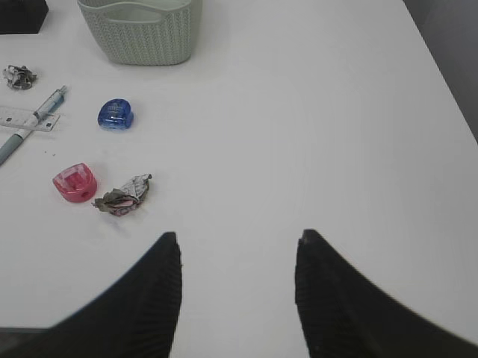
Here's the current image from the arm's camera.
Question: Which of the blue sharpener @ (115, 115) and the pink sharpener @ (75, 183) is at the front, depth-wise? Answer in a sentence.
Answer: Looking at the blue sharpener @ (115, 115) and the pink sharpener @ (75, 183), what sits nearer the lens is the pink sharpener.

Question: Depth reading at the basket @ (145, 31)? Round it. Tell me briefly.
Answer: The basket @ (145, 31) is at a depth of 47 cm.

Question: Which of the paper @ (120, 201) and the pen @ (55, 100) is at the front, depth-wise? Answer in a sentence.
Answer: Looking at the paper @ (120, 201) and the pen @ (55, 100), what sits nearer the lens is the paper.

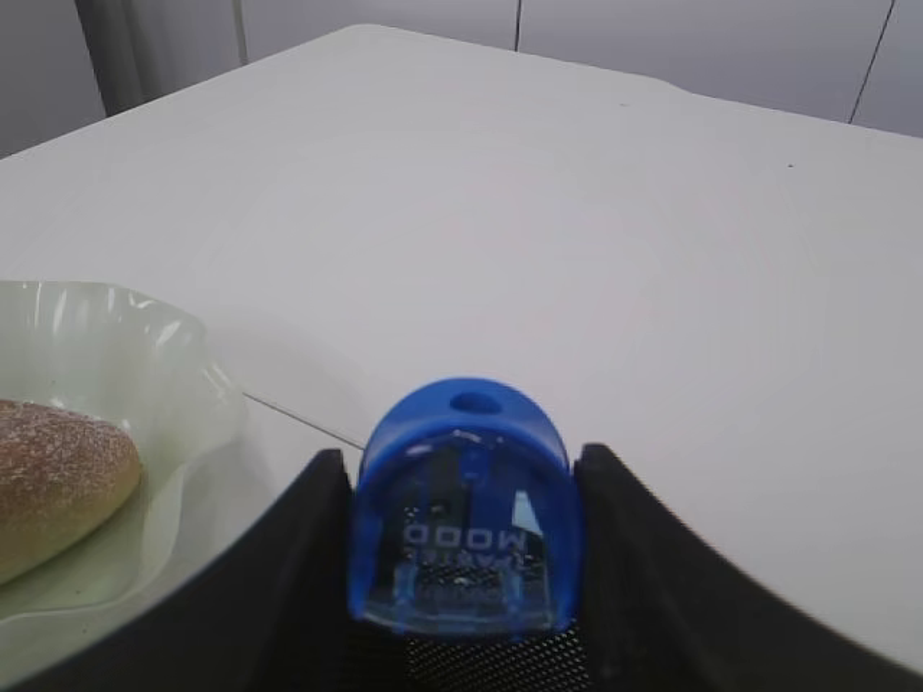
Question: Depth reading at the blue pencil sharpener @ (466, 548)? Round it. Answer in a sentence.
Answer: The blue pencil sharpener @ (466, 548) is at a depth of 10 cm.

